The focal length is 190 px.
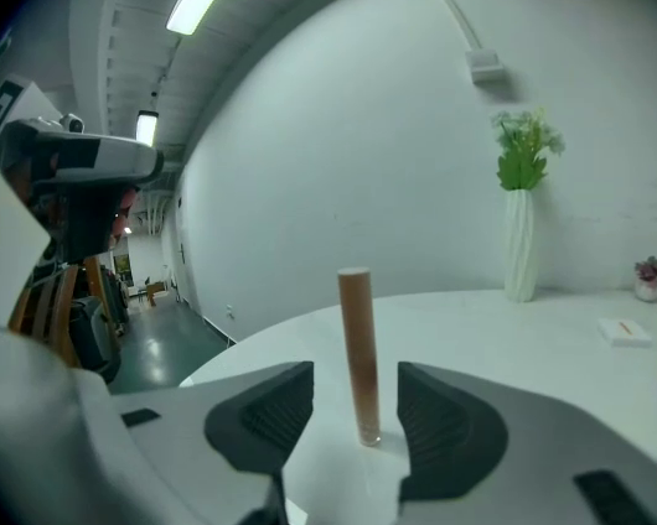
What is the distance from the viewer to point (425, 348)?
0.194m

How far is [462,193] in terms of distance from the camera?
36.7cm

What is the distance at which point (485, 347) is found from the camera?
162 millimetres

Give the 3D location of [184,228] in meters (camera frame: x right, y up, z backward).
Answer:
(-2.084, 0.494, -2.413)

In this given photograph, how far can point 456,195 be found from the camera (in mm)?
377

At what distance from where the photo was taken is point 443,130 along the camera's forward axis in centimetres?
36.9

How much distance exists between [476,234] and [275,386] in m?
0.483

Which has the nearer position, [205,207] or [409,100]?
[409,100]

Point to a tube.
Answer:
(356, 347)

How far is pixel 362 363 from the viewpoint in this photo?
92 mm

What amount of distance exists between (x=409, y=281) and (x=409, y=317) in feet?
0.738

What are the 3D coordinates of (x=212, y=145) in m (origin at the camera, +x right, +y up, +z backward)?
(-1.045, 1.022, -1.416)

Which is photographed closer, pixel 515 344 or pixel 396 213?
pixel 515 344

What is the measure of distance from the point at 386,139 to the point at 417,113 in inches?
4.52

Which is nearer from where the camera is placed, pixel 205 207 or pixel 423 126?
pixel 423 126

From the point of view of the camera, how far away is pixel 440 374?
0.248 ft

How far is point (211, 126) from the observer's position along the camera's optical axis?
144.6cm

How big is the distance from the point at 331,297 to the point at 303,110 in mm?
777
